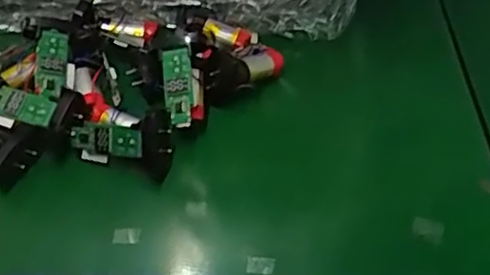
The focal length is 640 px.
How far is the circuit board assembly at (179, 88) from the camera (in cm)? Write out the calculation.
Edges: (178, 47), (187, 128)
Real size ≈ 4.4 cm
Size in pixels = √((187 - 178)² + (128 - 47)²) = 81 px
Depth = focal length × real size / size in pixels = 640 × 4.4 / 81 = 34.8 cm
